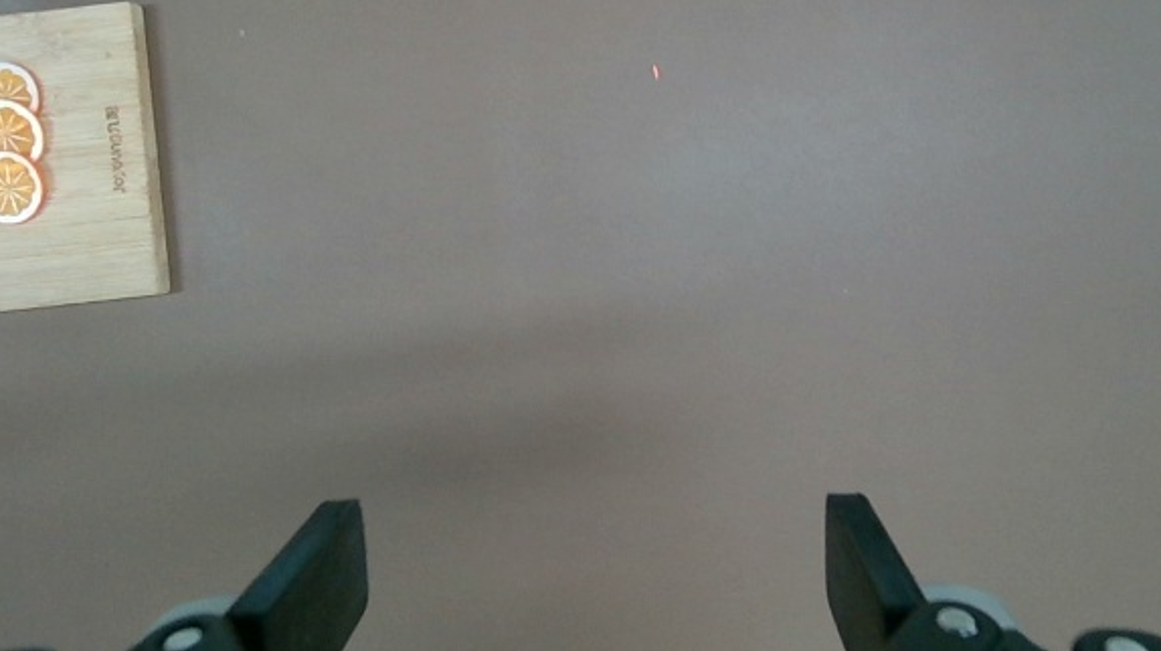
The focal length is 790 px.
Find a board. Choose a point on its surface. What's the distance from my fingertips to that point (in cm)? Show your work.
Where the fingertips would meet: at (596, 510), depth ~ 16.4 cm
Board: at (92, 243), depth ~ 62.0 cm
Forward = object depth - fingertip depth = 62.0 - 16.4 = 45.6 cm
Right of the fingertips ~ -43.4 cm
Down from the fingertips ~ -4.5 cm
Straight-line distance = sqrt(forward**2 + right**2 + down**2) = sqrt(45.6**2 + (-43.4)**2 + (-4.5)**2) = 63.1 cm
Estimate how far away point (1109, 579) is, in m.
0.61
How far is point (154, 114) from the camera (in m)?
0.64
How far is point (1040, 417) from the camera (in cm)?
61.7
